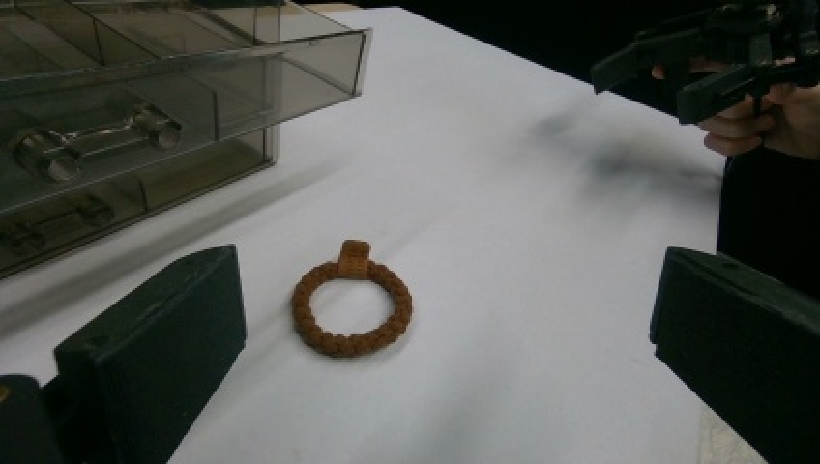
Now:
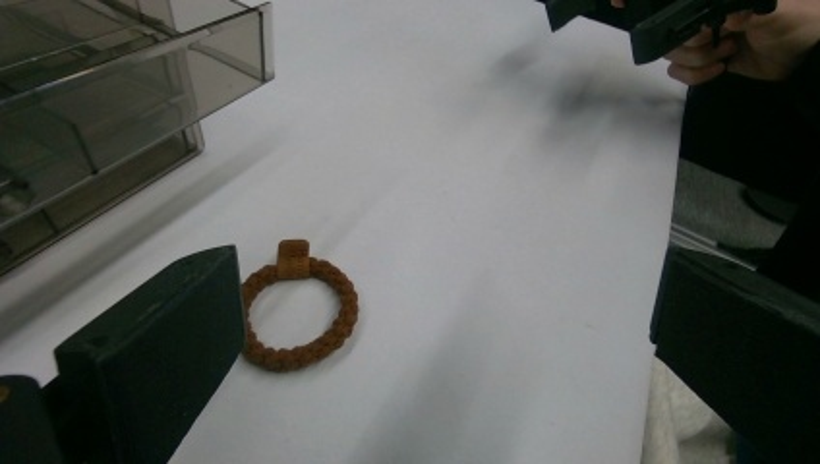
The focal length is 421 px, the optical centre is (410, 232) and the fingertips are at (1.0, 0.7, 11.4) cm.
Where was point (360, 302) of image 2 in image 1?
[414, 304]
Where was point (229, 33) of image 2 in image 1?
[329, 50]
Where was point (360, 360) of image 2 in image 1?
[411, 357]
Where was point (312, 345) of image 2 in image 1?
[368, 334]
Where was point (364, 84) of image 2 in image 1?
[422, 127]
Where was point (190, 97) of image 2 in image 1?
[277, 105]
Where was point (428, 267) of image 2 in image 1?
[477, 285]
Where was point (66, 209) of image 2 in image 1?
[159, 192]
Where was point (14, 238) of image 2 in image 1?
[116, 208]
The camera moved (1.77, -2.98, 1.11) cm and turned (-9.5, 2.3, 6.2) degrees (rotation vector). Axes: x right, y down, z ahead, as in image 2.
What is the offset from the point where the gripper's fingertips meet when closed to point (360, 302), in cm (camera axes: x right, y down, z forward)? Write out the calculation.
Match in image 1: (414, 304)
Lens distortion: small
With the camera's turn undone = (414, 304) rotated by (9.5, -2.3, -6.2) degrees = (401, 234)
Disparity in y = 234 − 302 = -68 px
Pixels from centre = 234 − 232 = 2 px
Depth = (focal length × move down − pixels from centre × move ahead) ÷ disparity = (421 × (-2.98) − 2 × 1.11) ÷ (-68) = (-1254.58 − 2.22) ÷ (-68) = -1256.8 ÷ (-68) = 18.5 cm
Right of the camera = (x − centre x) × depth ÷ focal length = (360 − 410) × 18.5 ÷ 421 = -2.2 cm
Down from the camera = (y − centre y) × depth ÷ focal length = (302 − 232) × 18.5 ÷ 421 = 3.1 cm
Offset = (right, down, depth) − fingertips = (-2.2, 3.1, 18.5) − (1.0, 0.7, 11.4) = (-3.2, 2.4, 7.1) cm
Is that point where the fingertips would close? no
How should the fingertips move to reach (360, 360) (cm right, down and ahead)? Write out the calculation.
Match in image 1: (411, 357)
Lens distortion: small
With the camera's turn undone = (411, 357) rotated by (9.5, -2.3, -6.2) degrees = (404, 284)
Disparity in y = 284 − 360 = -76 px
Pixels from centre = 284 − 232 = 52 px
Depth = (focal length × move down − pixels from centre × move ahead) ÷ disparity = (421 × (-2.98) − 52 × 1.11) ÷ (-76) = (-1254.58 − 57.72) ÷ (-76) = -1312.3 ÷ (-76) = 17.3 cm
Right of the camera = (x − centre x) × depth ÷ focal length = (360 − 410) × 17.3 ÷ 421 = -2.1 cm
Down from the camera = (y − centre y) × depth ÷ focal length = (360 − 232) × 17.3 ÷ 421 = 5.3 cm
Offset = (right, down, depth) − fingertips = (-2.1, 5.3, 17.3) − (1.0, 0.7, 11.4) = (-3.1, 4.6, 5.9) cm
Is that point where the fingertips would close? no
